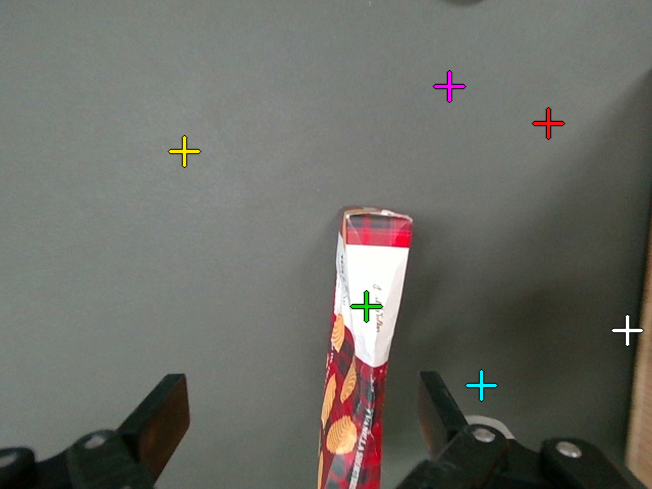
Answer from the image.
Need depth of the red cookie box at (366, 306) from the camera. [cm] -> Maybe 23.6 cm.
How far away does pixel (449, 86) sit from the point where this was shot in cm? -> I'd estimate 32.4 cm.
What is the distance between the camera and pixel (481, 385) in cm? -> Around 35.6 cm.
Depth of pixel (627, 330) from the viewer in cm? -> Depth: 34.3 cm.
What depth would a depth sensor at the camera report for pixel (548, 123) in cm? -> About 32.4 cm.
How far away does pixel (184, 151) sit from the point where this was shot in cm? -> Looks like 34.1 cm.
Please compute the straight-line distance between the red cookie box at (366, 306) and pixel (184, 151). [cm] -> It comes to 21.6 cm.
